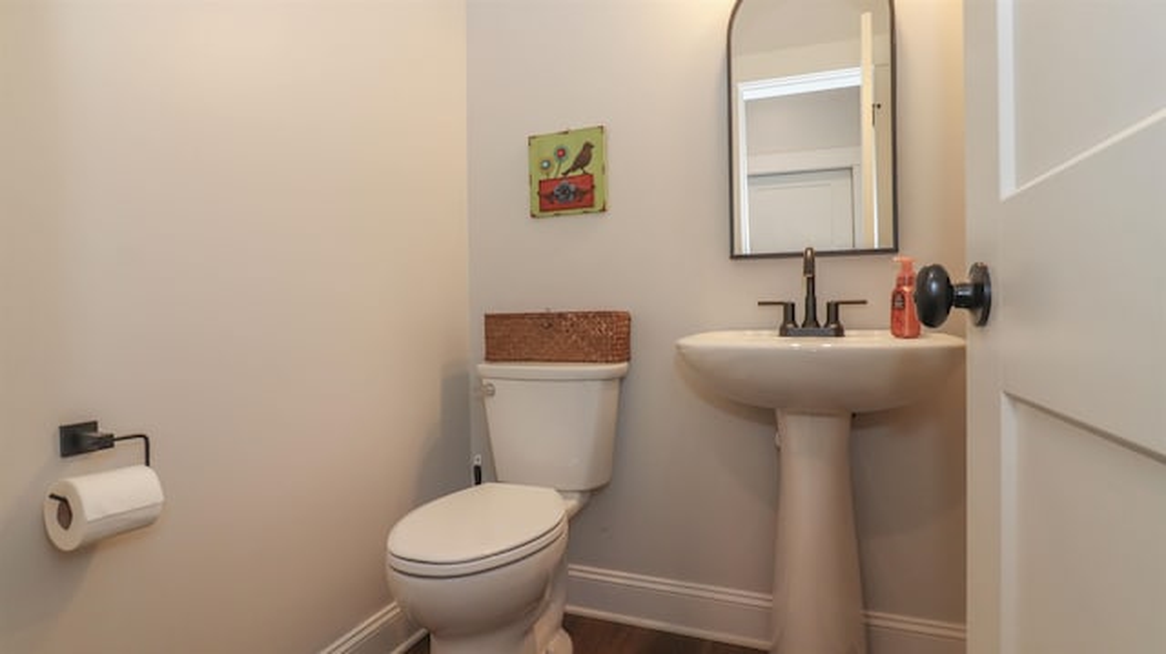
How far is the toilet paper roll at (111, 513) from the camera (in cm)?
87.2
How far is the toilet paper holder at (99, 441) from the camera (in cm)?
92.5
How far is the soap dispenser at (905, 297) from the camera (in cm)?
132.6
